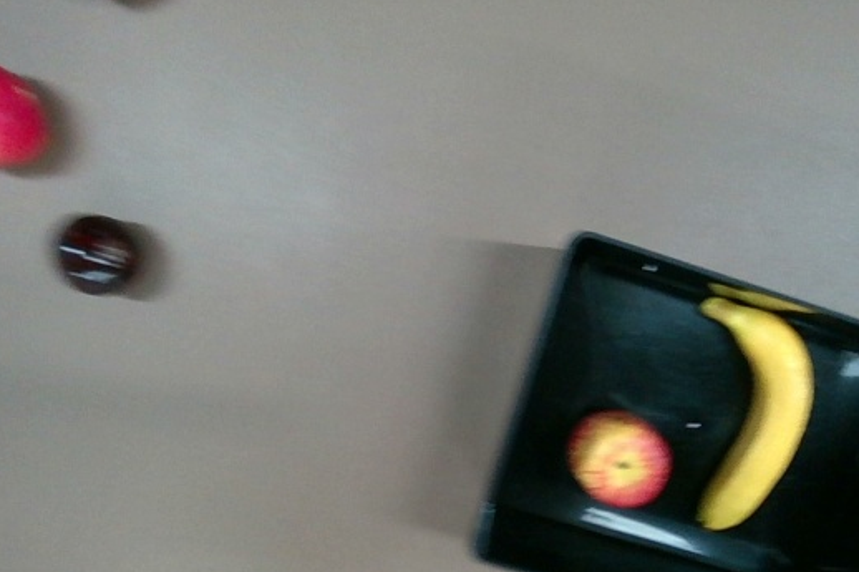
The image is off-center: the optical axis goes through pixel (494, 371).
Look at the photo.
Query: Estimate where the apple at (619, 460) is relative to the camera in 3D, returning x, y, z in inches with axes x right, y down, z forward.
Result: (3.7, 2.6, 18.8)
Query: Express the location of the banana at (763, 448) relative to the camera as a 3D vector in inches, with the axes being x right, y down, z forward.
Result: (8.4, 2.4, 19.9)
